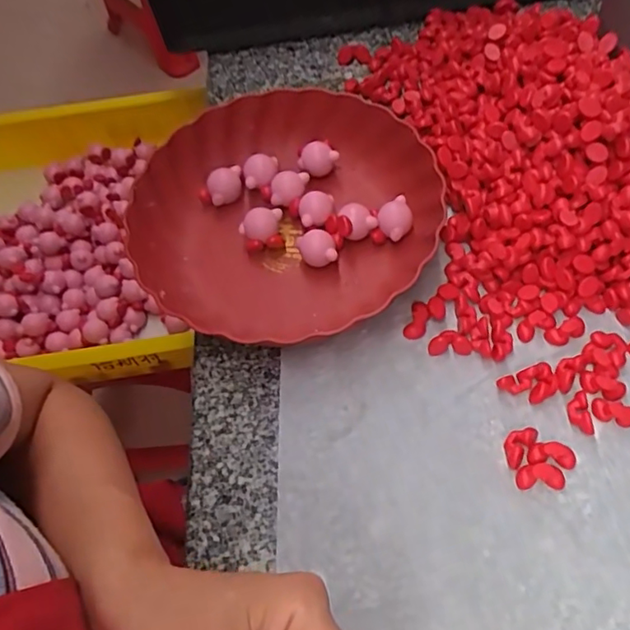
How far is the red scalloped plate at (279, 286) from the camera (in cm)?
46.5
